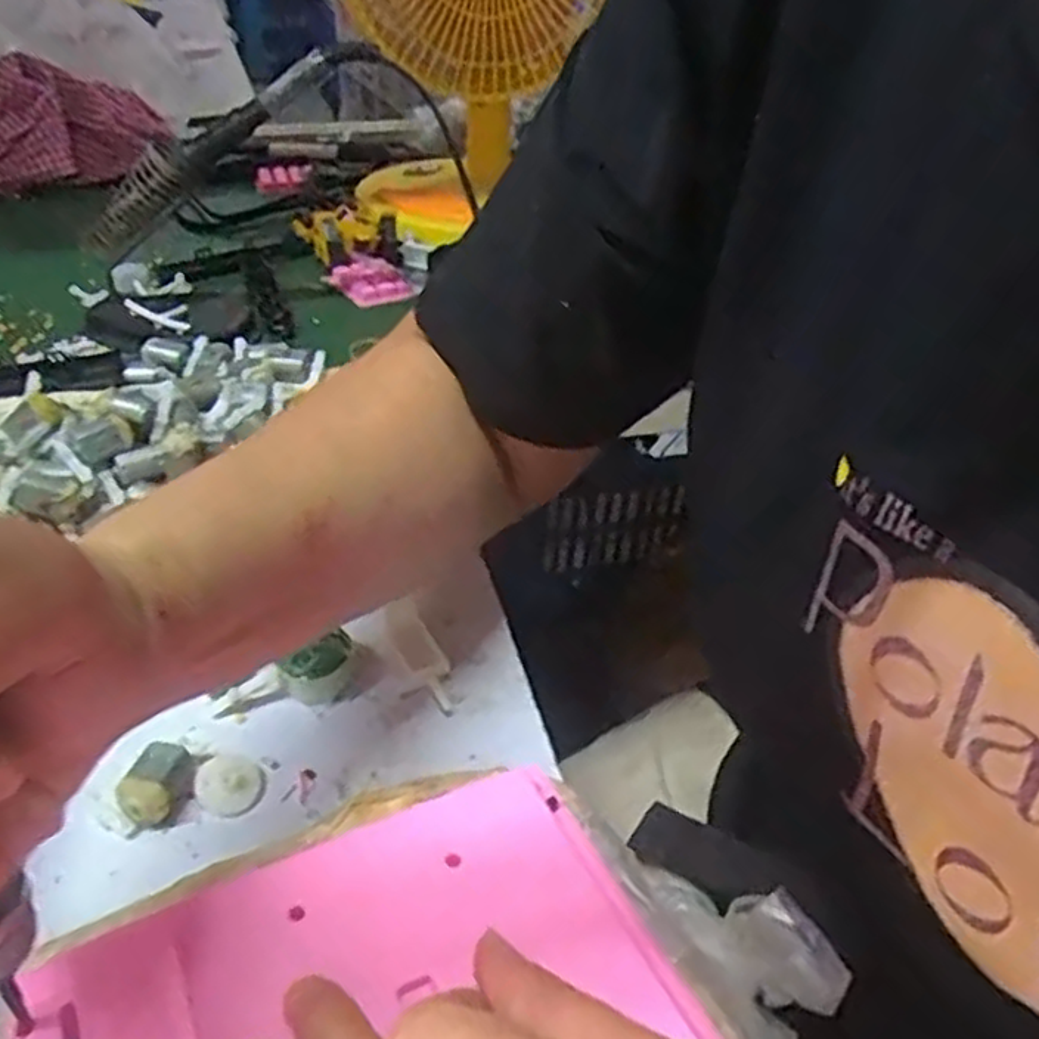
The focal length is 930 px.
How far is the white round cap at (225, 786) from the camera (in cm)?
34.5
